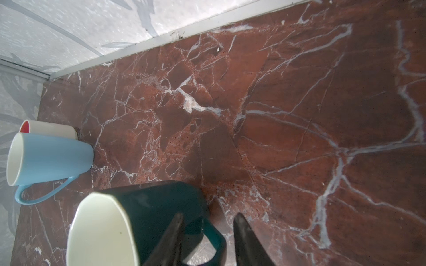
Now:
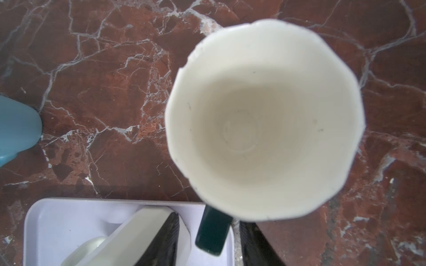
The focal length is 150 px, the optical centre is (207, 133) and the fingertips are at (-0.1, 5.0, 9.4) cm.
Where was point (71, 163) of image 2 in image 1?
[101, 189]
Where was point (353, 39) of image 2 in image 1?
[325, 134]
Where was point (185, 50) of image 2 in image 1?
[171, 121]
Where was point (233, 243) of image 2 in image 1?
out of view
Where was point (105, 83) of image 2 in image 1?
[124, 137]
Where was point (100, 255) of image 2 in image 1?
out of view
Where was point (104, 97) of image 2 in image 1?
[123, 147]
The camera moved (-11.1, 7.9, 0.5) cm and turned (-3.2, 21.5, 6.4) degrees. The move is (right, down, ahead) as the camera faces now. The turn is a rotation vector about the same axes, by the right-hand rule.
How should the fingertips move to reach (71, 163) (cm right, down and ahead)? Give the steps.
Match in image 1: (101, 189)
Lens distortion: small
Corrected for the turn = (101, 189) rotated by (3.2, -21.5, -6.4) degrees = (-4, 223)
Shift in x = -4 − 71 = -75 px
Pixels from centre = -4 − 207 = -211 px
Depth = (focal length × move right − pixels from centre × move ahead) / shift = (150 × (-11.1) − (-211) × 0.5) / (-75) = (-1665 − (-105.5)) / (-75) = -1559.5 / (-75) = 20.8 cm
Right of the camera ≈ -18.8 cm
Down from the camera ≈ 3.8 cm
Offset = (right, down, depth) − fingertips = (-18.8, 3.8, 20.8) − (-0.1, 5.0, 9.4) = (-18.7, -1.2, 11.4) cm
Is that point where the fingertips would close? no
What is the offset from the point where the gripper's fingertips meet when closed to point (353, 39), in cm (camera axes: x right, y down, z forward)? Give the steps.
Match in image 1: (325, 134)
Lens distortion: small
Corrected for the turn = (325, 134) rotated by (3.2, -21.5, -6.4) degrees = (251, 118)
Shift in x = 251 − 353 = -102 px
Pixels from centre = 251 − 207 = 44 px
Depth = (focal length × move right − pixels from centre × move ahead) / shift = (150 × (-11.1) − 44 × 0.5) / (-102) = (-1665 − 22) / (-102) = -1687 / (-102) = 16.5 cm
Right of the camera ≈ 16.1 cm
Down from the camera ≈ -9.7 cm
Offset = (right, down, depth) − fingertips = (16.1, -9.7, 16.5) − (-0.1, 5.0, 9.4) = (16.2, -14.7, 7.1) cm
Is that point where the fingertips would close? no
